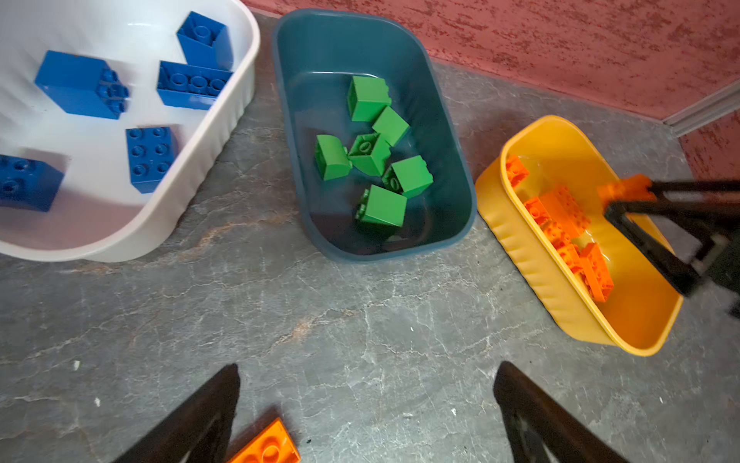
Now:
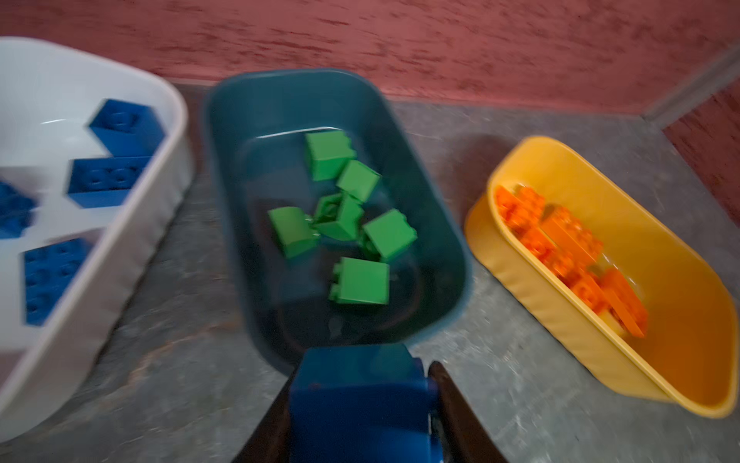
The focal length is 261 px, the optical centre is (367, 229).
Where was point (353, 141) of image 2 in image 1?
[390, 91]
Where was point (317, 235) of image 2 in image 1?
[350, 165]
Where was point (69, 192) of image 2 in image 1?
[158, 88]
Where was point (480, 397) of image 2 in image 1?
[461, 316]
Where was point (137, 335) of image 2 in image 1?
[205, 214]
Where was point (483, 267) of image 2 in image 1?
[484, 221]
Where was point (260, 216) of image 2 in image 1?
[307, 139]
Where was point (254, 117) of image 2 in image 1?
[309, 52]
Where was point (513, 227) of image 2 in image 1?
[517, 190]
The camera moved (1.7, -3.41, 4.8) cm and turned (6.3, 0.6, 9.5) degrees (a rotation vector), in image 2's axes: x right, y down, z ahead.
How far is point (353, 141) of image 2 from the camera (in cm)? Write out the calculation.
In image 1: (390, 91)
Lens distortion: small, but non-square pixels can throw off triangulation
Estimated depth ≈ 30.2 cm
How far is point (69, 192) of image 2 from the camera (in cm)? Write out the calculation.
In image 1: (158, 88)
Lens distortion: small, but non-square pixels can throw off triangulation
Estimated depth ≈ 19.3 cm
